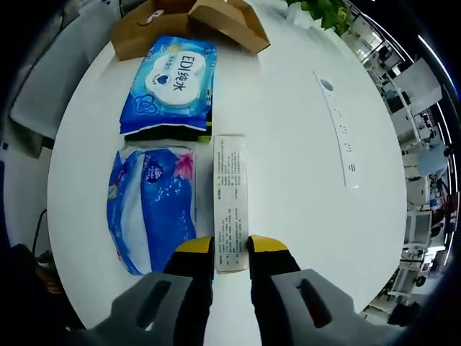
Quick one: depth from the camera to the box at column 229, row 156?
I'd say 125 mm.

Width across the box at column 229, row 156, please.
Something like 26 mm.

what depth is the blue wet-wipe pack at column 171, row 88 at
Maybe 151 mm.

